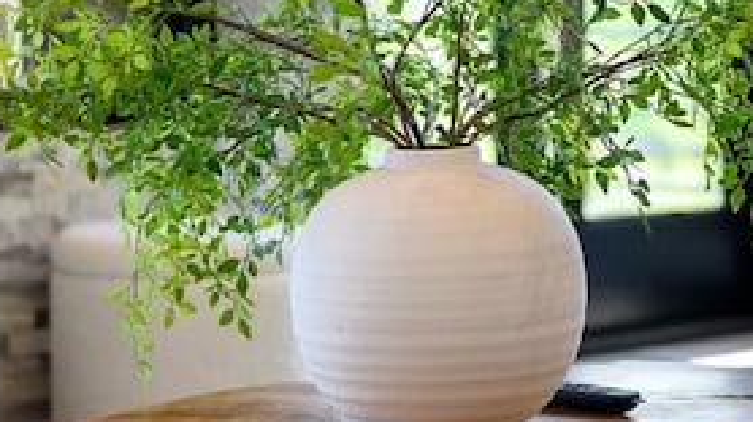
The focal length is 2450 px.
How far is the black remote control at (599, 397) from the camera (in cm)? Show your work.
Edge pixels: (552, 396), (641, 403)
True size across the line of sight ≈ 8.6 cm
Apparent size = √((641 − 552)² + (403 − 396)²) = 89 px
Distance from the camera = focal length × true size / apparent size = 2450 × 8.6 / 89 = 236.7 cm
